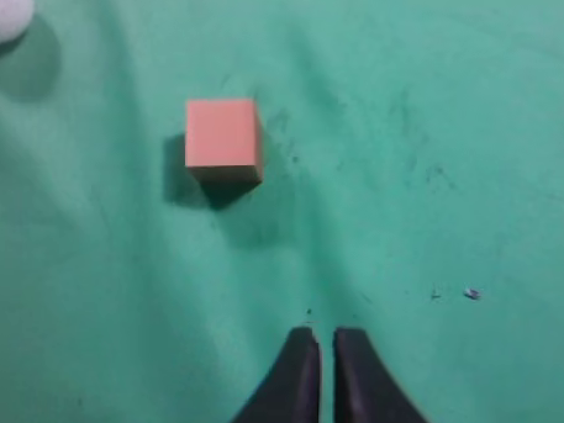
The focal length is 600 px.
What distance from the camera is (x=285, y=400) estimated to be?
87 mm

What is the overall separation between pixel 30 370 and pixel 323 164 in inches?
6.43

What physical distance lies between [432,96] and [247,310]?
0.456 ft

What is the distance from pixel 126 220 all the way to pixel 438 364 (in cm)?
16.0

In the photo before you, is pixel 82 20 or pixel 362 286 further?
pixel 82 20

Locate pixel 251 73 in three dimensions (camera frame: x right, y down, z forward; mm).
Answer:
(-15, -70, 308)

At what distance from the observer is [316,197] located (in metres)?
0.29

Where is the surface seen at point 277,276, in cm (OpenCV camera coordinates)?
(-0.2, 3.1, 28.4)

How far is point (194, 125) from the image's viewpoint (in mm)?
270

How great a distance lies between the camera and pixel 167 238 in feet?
0.95

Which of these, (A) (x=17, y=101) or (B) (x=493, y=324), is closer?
(B) (x=493, y=324)

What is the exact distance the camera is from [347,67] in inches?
12.03

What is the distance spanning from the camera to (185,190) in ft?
0.97

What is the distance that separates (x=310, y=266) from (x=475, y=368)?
88 mm

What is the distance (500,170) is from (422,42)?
7.7 centimetres

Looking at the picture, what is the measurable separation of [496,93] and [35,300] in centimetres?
24.3

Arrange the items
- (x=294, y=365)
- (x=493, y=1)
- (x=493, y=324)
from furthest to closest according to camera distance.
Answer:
1. (x=493, y=1)
2. (x=493, y=324)
3. (x=294, y=365)

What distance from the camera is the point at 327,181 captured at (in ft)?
0.96

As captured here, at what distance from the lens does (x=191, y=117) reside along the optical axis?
27.2 centimetres

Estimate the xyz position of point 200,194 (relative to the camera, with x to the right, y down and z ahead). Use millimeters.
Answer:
(-39, -8, 294)

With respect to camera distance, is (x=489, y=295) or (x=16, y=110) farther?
(x=16, y=110)

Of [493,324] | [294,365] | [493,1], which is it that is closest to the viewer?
[294,365]

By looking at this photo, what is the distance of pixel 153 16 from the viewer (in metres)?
0.32
